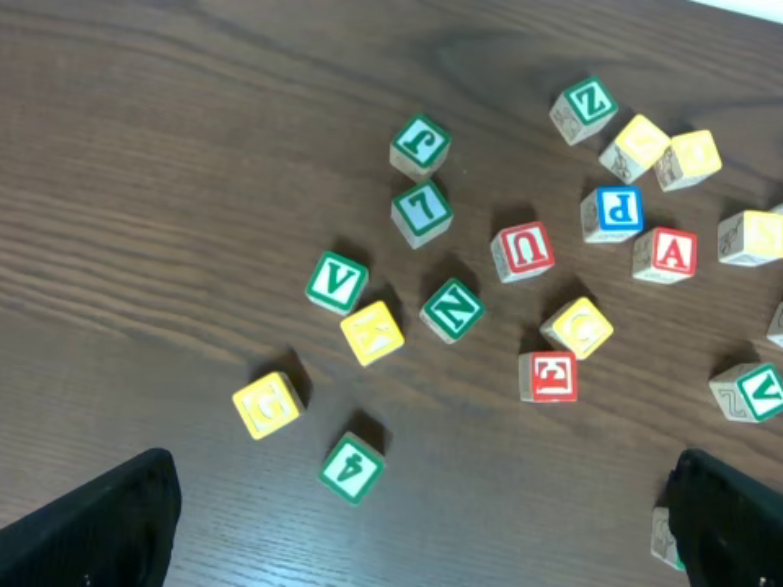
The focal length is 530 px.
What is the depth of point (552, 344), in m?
0.358
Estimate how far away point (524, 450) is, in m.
0.348
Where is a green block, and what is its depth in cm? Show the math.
Position in the image: (354, 467)
Edge pixels: (334, 491), (368, 446)
Apparent size = √((368 − 334)² + (491 − 446)²) = 56 px
True size ≈ 3.2 cm
Depth = focal length × true size ÷ apparent size = 530 × 3.2 ÷ 56 = 30.3 cm
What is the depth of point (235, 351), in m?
0.344
